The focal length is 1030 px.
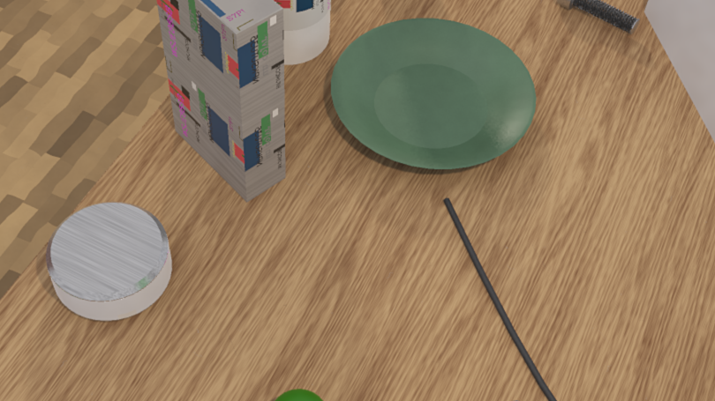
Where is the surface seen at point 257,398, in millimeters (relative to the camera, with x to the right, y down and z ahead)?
(-68, 134, 694)

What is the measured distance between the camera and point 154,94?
6.529ft

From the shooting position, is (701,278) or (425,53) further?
(425,53)

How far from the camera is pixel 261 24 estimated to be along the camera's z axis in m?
0.661

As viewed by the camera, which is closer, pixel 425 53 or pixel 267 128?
pixel 267 128

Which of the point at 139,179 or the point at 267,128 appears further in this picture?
the point at 139,179

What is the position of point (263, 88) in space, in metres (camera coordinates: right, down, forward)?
(-0.065, -0.077, 0.709)

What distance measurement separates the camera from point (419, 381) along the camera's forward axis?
708 mm

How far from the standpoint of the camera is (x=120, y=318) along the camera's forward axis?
720mm

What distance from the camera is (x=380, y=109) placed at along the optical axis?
0.852 meters

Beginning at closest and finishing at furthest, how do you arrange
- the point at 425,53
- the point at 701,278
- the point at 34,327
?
the point at 34,327 → the point at 701,278 → the point at 425,53

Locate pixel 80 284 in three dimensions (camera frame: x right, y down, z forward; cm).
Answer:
(-18.9, 5.7, 70.1)

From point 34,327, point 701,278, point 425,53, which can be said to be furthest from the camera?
point 425,53

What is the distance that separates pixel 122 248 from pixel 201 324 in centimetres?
7.8

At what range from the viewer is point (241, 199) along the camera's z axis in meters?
0.794

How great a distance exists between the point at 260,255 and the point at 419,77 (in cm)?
22.2

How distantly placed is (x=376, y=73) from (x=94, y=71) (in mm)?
1273

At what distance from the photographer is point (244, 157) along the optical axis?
0.748 m

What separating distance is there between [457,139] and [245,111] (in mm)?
202

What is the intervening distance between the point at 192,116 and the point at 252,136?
72 millimetres

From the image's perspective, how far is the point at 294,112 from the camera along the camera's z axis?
33.51 inches

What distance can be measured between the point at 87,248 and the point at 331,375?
192 mm

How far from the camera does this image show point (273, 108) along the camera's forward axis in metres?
0.733
